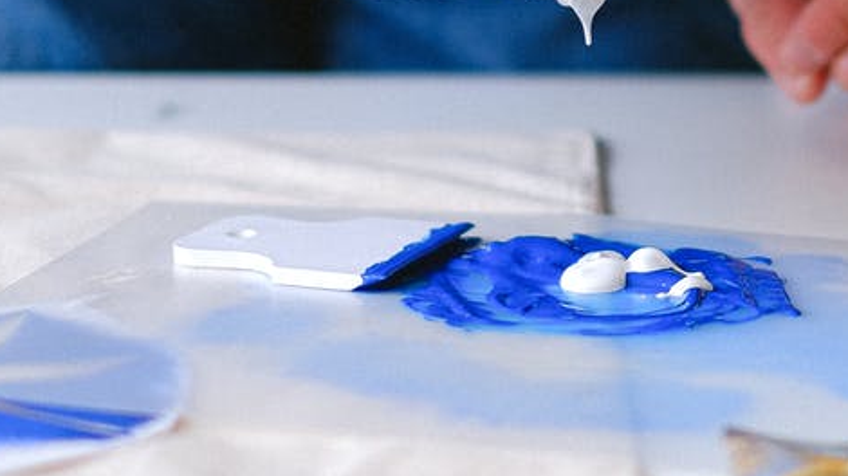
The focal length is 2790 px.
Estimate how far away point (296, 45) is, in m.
1.45
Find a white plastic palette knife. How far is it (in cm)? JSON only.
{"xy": [316, 247], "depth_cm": 96.4}
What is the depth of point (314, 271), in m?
0.94
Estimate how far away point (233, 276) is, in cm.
95.0
